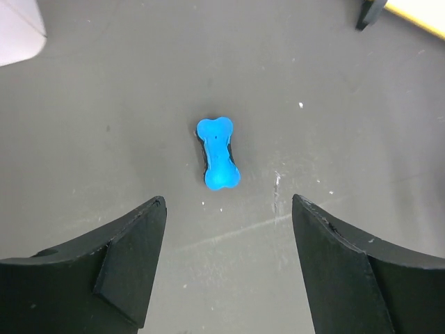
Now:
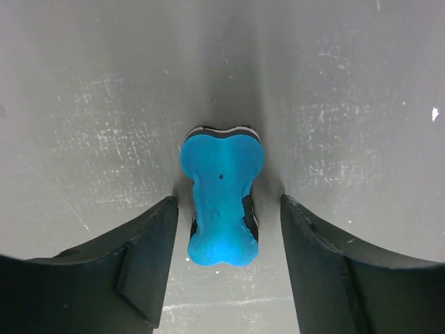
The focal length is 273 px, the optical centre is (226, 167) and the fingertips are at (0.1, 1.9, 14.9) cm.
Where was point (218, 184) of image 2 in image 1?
[215, 141]
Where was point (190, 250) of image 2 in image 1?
[206, 179]
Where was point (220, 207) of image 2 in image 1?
[217, 153]
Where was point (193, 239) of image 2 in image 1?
[207, 173]
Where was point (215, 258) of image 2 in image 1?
[219, 183]
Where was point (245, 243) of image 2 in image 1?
[232, 172]
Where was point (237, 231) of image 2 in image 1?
[227, 165]
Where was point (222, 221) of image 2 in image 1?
[219, 161]
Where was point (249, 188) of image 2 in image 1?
[229, 140]
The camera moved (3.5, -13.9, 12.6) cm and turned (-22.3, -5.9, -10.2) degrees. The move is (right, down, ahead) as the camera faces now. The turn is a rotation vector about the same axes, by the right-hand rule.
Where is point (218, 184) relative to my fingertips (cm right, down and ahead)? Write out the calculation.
In image 1: (215, 141)
Lens distortion: small
Without the rotation = (215, 141) rotated by (22.3, 5.9, 10.2) degrees = (260, 25)
Disparity in y = 25 − 184 = -159 px
Pixels from centre = 25 − 167 = -142 px
Depth = (focal length × move down − pixels from centre × move ahead) / disparity = (273 × (-13.9) − (-142) × 12.6) / (-159) = (-3794.7 − (-1789.2)) / (-159) = -2005.5 / (-159) = 12.6 cm
Right of the camera = (x − centre x) × depth / focal length = (218 − 226) × 12.6 / 273 = -0.4 cm
Down from the camera = (y − centre y) × depth / focal length = (184 − 167) × 12.6 / 273 = 0.8 cm
Offset = (right, down, depth) − fingertips = (-0.4, 0.8, 12.6) − (0.1, 1.9, 14.9) = (-0.5, -1.1, -2.3) cm
Would closing now pinch that exact spot? no
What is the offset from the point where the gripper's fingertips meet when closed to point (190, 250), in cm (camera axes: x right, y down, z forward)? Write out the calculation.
In image 1: (206, 179)
Lens distortion: small
Without the rotation = (206, 179) rotated by (22.3, 5.9, 10.2) degrees = (242, 68)
Disparity in y = 68 − 250 = -182 px
Pixels from centre = 68 − 167 = -99 px
Depth = (focal length × move down − pixels from centre × move ahead) / disparity = (273 × (-13.9) − (-99) × 12.6) / (-182) = (-3794.7 − (-1247.4)) / (-182) = -2547.3 / (-182) = 14.0 cm
Right of the camera = (x − centre x) × depth / focal length = (190 − 226) × 14.0 / 273 = -1.8 cm
Down from the camera = (y − centre y) × depth / focal length = (250 − 167) × 14.0 / 273 = 4.3 cm
Offset = (right, down, depth) − fingertips = (-1.8, 4.3, 14.0) − (0.1, 1.9, 14.9) = (-1.9, 2.4, -0.9) cm
Would closing now pinch that exact spot? yes
